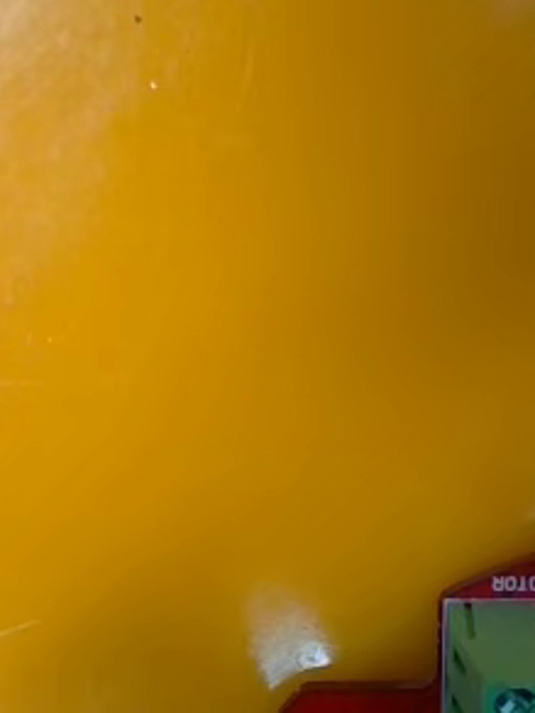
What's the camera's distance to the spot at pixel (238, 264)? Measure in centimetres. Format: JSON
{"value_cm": 8.0}
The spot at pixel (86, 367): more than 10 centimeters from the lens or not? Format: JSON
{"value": false}
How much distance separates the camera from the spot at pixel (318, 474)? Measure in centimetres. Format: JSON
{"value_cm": 8.8}
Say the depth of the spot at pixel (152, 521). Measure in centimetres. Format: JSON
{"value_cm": 8.9}
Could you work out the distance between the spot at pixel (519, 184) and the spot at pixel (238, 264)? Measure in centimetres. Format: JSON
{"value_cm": 2.4}
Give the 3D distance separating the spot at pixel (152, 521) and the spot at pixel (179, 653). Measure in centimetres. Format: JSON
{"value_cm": 1.5}
